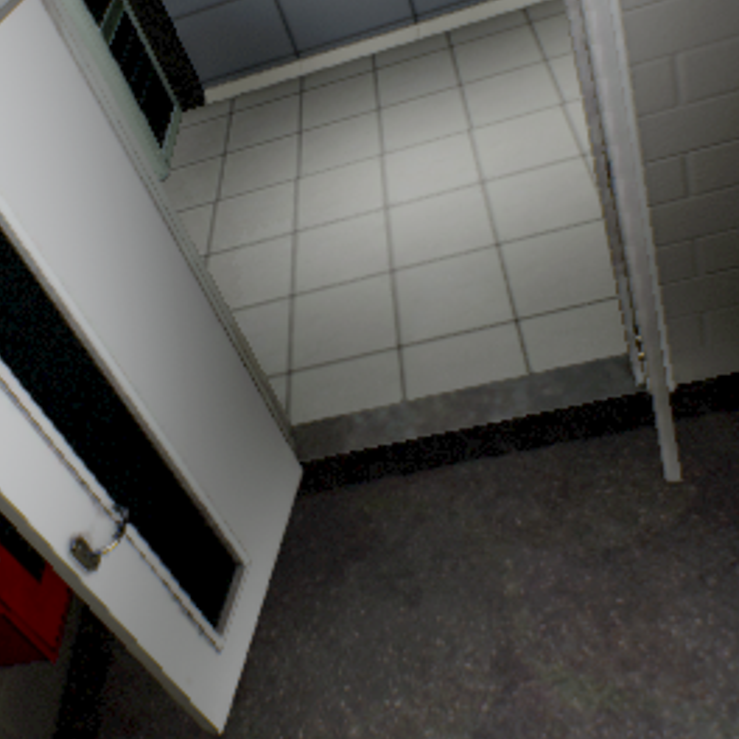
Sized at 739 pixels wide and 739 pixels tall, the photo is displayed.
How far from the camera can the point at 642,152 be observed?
2.62 meters

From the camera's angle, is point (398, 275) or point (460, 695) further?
point (398, 275)

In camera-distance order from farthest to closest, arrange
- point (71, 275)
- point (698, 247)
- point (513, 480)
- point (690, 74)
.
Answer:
point (513, 480)
point (698, 247)
point (690, 74)
point (71, 275)

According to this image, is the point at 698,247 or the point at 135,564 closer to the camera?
the point at 135,564

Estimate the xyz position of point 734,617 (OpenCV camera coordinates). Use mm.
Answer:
(1030, 674, 2792)

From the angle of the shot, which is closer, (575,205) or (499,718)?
(499,718)

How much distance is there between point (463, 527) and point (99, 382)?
141cm

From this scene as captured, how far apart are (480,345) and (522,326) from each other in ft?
0.63

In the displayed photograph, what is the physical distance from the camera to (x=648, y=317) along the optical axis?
8.39ft

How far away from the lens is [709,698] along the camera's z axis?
2.68 meters

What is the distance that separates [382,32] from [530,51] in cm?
105

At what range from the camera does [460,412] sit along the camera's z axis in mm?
3556

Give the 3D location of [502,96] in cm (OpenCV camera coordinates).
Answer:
(74, -156, 493)

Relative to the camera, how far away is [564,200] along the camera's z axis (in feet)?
13.8

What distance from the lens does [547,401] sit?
3.47 metres

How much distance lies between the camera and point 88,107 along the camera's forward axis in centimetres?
232

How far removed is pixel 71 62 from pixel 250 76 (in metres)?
3.76

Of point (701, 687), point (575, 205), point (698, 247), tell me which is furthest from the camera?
point (575, 205)

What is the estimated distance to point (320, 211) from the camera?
15.4ft

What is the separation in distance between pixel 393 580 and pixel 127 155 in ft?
5.45

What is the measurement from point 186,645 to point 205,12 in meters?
4.16

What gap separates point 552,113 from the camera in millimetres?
4684

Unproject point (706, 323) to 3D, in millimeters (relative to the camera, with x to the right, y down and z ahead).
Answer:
(1128, -184, 3137)
